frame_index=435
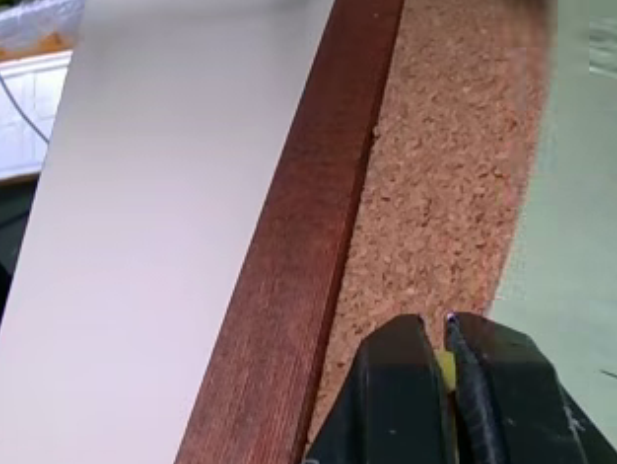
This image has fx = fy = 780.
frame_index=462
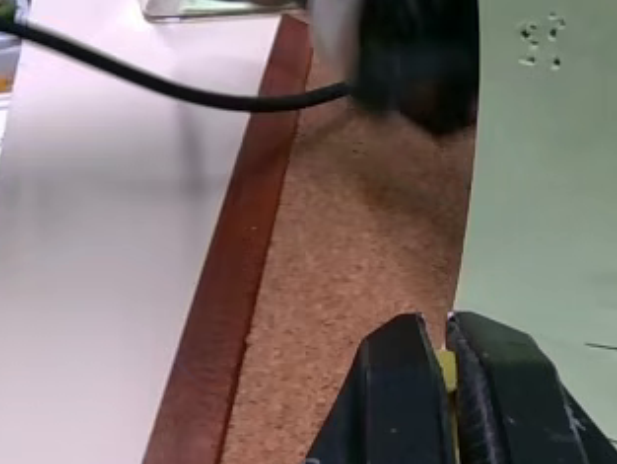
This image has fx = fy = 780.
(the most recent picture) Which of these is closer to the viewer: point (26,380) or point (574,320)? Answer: point (574,320)
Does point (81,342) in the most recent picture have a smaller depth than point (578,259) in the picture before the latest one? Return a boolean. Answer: False
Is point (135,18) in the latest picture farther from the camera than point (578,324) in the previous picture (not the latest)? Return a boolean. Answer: True
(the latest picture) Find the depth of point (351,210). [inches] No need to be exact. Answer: 9
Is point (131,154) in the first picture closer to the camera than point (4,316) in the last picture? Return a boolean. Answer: True
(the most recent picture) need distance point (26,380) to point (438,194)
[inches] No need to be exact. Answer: 5
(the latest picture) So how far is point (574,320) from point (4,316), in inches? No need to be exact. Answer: 7
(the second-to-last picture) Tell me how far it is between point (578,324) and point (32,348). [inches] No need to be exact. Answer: 4
